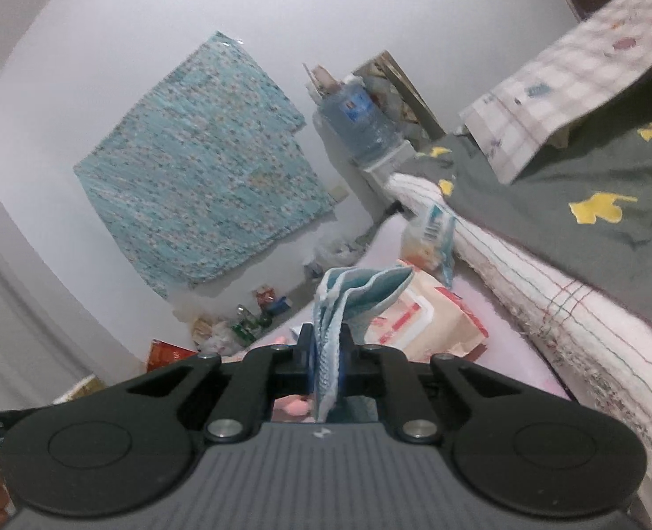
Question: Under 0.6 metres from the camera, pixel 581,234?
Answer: Yep

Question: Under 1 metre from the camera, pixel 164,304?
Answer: Nope

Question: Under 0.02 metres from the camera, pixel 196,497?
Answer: Nope

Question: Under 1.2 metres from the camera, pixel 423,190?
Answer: Yep

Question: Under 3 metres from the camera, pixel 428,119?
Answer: Yep

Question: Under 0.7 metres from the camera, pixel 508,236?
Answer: Yep

